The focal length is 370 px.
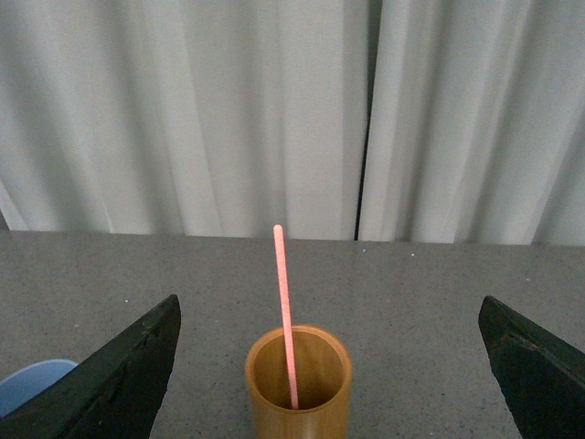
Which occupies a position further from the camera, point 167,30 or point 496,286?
point 496,286

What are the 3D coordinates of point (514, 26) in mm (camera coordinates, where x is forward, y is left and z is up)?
(482, -295, 264)

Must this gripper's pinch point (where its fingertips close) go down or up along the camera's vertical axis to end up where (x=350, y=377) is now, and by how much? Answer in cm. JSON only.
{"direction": "down", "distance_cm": 8.8}

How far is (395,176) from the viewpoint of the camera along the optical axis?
1.954ft

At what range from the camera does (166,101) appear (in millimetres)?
551

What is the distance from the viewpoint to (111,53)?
20.87 inches

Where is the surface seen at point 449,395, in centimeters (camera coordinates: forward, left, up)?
(38.7, -16.7, -18.4)

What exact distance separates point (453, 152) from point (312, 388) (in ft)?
1.394

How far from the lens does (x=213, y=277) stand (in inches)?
22.33

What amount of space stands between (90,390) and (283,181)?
0.581 meters

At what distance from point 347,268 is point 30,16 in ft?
1.993

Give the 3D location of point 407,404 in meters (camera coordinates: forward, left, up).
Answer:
(0.379, -0.120, -0.189)

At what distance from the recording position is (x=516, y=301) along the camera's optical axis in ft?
1.687

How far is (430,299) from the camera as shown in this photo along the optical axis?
1.702 feet

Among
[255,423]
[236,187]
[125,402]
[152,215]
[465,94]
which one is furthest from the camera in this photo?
[152,215]

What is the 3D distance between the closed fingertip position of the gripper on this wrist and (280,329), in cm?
21.4

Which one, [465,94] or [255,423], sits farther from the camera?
[465,94]

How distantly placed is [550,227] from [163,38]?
0.714 m

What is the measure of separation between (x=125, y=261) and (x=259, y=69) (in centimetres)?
37.7

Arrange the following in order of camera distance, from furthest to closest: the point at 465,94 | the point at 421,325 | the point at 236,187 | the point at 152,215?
the point at 152,215
the point at 236,187
the point at 465,94
the point at 421,325

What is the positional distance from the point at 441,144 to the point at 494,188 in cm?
14.6

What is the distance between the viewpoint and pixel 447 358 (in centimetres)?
42.8

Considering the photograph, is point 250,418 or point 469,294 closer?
point 250,418

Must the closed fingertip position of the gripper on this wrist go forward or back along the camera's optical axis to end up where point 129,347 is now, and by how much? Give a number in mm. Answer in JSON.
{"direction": "back", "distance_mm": 24}

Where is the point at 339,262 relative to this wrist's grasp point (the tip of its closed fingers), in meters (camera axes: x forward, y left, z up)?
(0.496, -0.068, -0.041)

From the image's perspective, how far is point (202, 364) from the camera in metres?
0.427

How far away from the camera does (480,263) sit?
591mm
